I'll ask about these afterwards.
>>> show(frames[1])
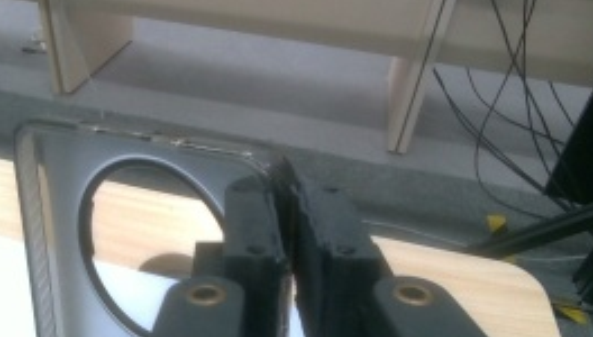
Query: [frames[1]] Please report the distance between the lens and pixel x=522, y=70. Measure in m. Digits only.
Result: 1.46
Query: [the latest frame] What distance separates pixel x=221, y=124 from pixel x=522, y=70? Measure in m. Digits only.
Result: 0.93
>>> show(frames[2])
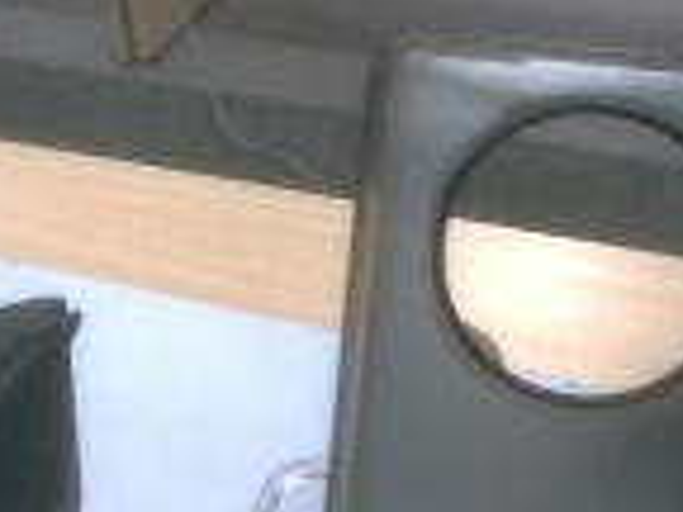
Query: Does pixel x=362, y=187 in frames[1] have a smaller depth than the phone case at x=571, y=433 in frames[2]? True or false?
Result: False
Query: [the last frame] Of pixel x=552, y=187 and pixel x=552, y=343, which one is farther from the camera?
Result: pixel x=552, y=187
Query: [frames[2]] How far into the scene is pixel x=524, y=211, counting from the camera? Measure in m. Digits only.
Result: 1.57
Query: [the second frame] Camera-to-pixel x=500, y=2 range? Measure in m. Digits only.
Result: 2.05
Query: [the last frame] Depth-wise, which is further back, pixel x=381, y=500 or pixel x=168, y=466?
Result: pixel x=168, y=466
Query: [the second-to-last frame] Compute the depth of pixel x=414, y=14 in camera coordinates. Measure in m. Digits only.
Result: 1.44
